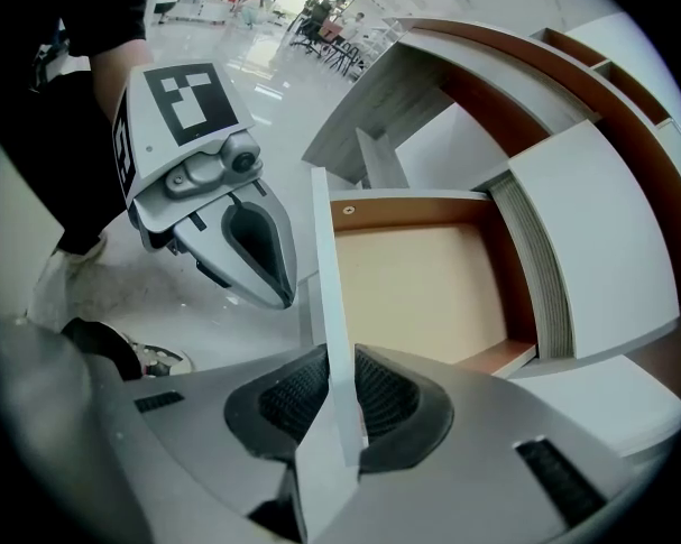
Between the point at (396, 374) and the point at (431, 141), which is at greater depth?
=> The point at (431, 141).
is the point at (250, 167) closer than 200 millimetres to the camera
True or false?
=> True.
I want to know how far the point at (396, 374) is from the point at (431, 141). (in mm) A rough figure will do. Say it as you would aloud.
=> Eight hundred ninety millimetres.
Quick check: how far is the point at (250, 167) from the point at (239, 321), in mm? A rough figure will do. Say it as you would aloud.
=> Three hundred ninety-five millimetres.
The point at (457, 306) is how far from the point at (370, 172), in mm? A rough figure will do. Say it as you would aloud.
=> Four hundred ninety-eight millimetres.
From the camera's point of view, how much farther is the point at (370, 172) than the point at (205, 293), in mm? A rough figure will do. Say it as you would aloud.
=> One hundred forty-two millimetres.
